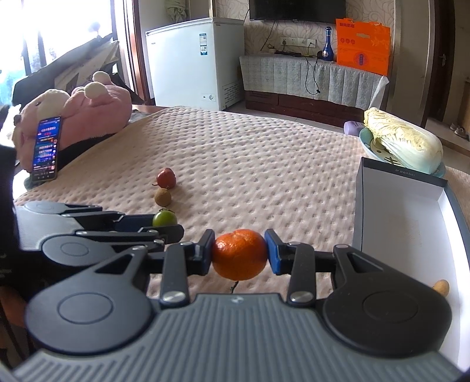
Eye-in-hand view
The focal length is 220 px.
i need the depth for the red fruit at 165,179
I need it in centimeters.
31.5 centimeters
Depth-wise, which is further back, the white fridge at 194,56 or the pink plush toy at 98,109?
the white fridge
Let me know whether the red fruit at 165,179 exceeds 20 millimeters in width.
yes
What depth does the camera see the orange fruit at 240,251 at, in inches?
4.5 inches
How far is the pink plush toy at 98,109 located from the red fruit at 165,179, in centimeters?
31.8 centimeters
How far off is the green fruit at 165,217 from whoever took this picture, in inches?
8.5 inches
